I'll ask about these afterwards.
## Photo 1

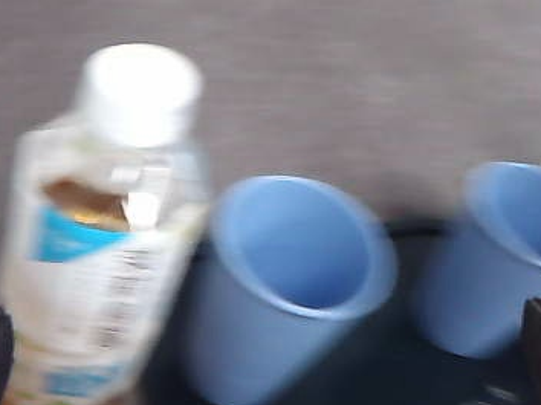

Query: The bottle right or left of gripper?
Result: left
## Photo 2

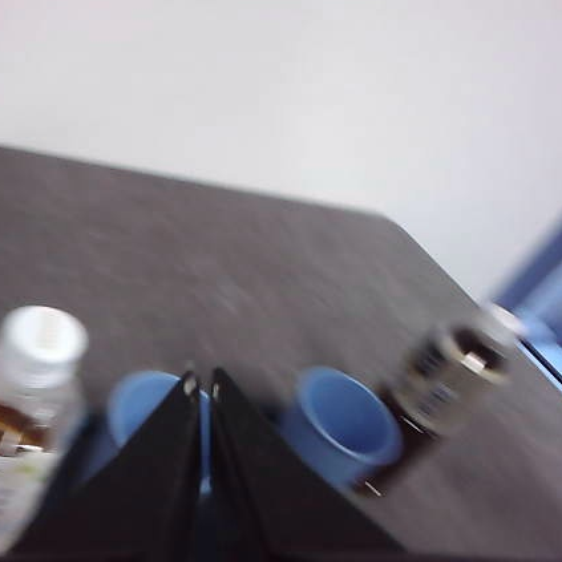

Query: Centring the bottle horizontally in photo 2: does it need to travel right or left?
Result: left
